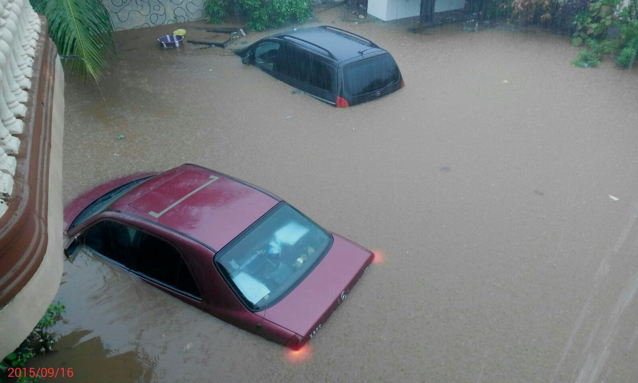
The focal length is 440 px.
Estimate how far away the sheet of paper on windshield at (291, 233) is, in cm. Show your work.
Edges: (277, 242), (300, 224)
Real size ~ 28.0 cm
Size in pixels = sqrt((300 - 277)**2 + (242 - 224)**2) = 29 px
Distance = focal length * real size / size in pixels = 440 * 28.0 / 29 = 424.8 cm
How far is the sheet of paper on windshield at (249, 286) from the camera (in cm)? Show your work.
Edges: (239, 273), (262, 298)
Real size ~ 29.9 cm
Size in pixels = sqrt((262 - 239)**2 + (298 - 273)**2) = 34 px
Distance = focal length * real size / size in pixels = 440 * 29.9 / 34 = 386.9 cm
